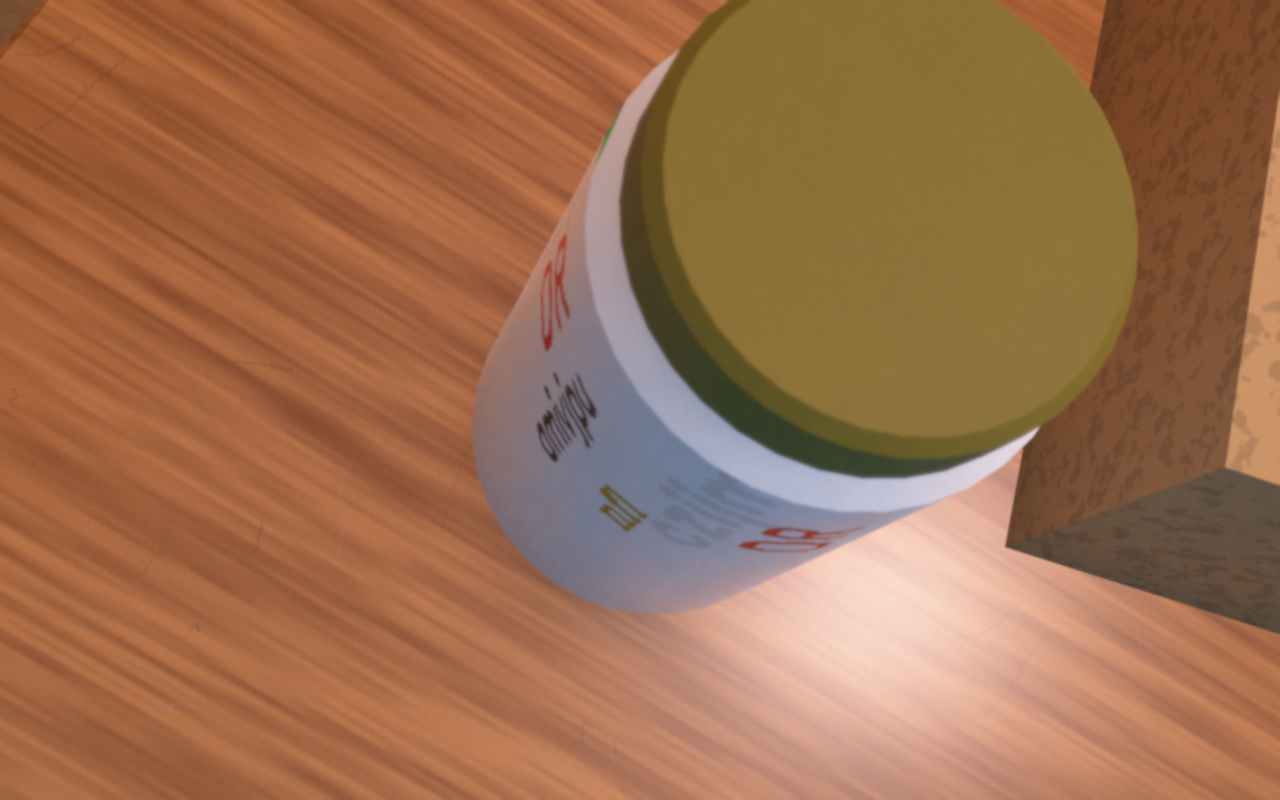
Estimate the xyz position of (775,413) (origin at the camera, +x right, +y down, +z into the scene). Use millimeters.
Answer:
(15, 1, 176)

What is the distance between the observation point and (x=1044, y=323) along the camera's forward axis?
0.185 metres

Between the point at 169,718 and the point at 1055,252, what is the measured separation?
0.168 meters

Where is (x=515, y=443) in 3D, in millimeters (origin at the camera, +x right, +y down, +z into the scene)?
(-20, 7, 254)

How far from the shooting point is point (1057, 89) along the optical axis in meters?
0.193

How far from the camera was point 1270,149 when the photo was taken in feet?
0.860

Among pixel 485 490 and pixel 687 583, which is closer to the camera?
pixel 687 583

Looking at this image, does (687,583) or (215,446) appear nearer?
(687,583)

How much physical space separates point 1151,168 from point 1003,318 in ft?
0.449

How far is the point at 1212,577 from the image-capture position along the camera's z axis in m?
0.300

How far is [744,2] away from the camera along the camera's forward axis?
0.186 m

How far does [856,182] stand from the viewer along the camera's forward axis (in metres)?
0.184

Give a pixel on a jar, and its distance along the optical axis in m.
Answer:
[804, 296], 0.179 m

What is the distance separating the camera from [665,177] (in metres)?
0.178

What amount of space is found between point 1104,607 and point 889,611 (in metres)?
0.045

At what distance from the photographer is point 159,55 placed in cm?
30.0

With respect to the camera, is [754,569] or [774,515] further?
[754,569]

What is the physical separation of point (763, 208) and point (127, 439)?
147 millimetres
